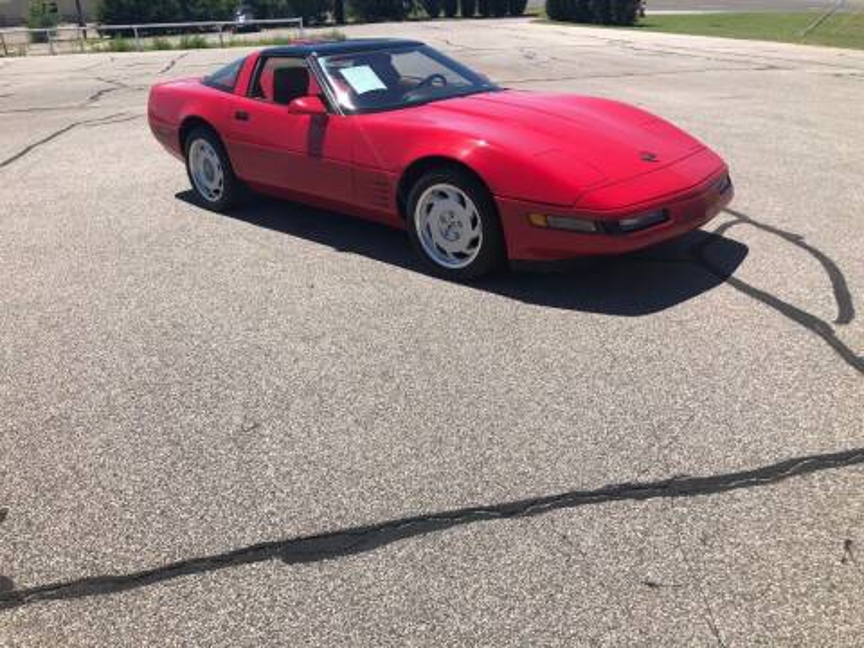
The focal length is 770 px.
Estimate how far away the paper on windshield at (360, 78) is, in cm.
516.8
